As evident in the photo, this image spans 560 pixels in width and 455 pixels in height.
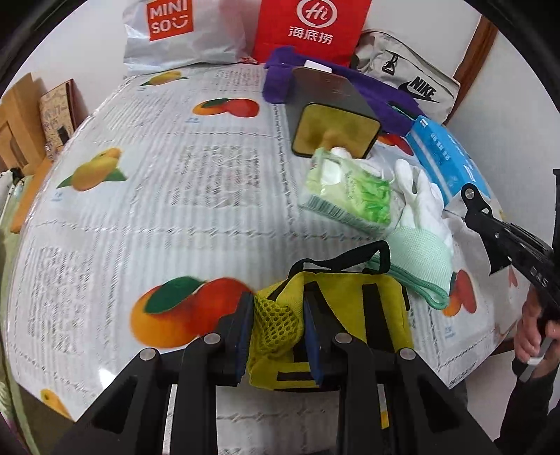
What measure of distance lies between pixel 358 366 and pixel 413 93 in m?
0.607

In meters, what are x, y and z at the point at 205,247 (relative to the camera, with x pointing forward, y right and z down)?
(0.138, -0.047, 0.003)

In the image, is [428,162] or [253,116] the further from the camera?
[428,162]

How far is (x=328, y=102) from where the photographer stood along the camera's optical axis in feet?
0.496

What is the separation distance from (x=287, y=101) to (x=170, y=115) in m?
0.145

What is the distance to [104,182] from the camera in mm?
144

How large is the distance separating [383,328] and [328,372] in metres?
0.058

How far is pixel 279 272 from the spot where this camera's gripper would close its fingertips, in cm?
1.8

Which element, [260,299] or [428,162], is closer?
[260,299]

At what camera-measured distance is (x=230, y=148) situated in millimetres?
187

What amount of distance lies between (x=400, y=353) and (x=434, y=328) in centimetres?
12.2

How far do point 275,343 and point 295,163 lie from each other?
0.158 metres

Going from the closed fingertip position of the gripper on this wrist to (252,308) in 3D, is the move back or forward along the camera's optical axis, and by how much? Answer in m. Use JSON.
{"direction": "back", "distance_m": 0.023}

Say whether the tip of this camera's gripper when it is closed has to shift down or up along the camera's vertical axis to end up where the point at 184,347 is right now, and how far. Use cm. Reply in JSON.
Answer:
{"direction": "down", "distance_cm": 2.6}

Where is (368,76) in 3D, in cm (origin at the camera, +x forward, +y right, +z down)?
(35.1, 21.3, -38.7)

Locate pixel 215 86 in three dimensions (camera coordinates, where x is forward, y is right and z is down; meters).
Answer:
(0.252, -0.093, -0.237)

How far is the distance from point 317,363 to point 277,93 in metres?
0.293

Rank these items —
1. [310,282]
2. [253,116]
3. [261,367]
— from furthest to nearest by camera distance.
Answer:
[253,116], [310,282], [261,367]

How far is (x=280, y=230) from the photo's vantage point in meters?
0.154

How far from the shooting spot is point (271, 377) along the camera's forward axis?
0.309 feet

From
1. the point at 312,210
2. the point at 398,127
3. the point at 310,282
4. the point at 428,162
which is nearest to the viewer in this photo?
the point at 310,282

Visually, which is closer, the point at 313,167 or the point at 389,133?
the point at 313,167

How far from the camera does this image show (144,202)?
0.144m

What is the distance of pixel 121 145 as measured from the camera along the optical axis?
0.170 m

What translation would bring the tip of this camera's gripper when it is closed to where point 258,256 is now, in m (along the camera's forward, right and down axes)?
(0.011, -0.012, -0.026)

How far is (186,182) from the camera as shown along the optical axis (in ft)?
0.522

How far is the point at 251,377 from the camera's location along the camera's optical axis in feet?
0.310
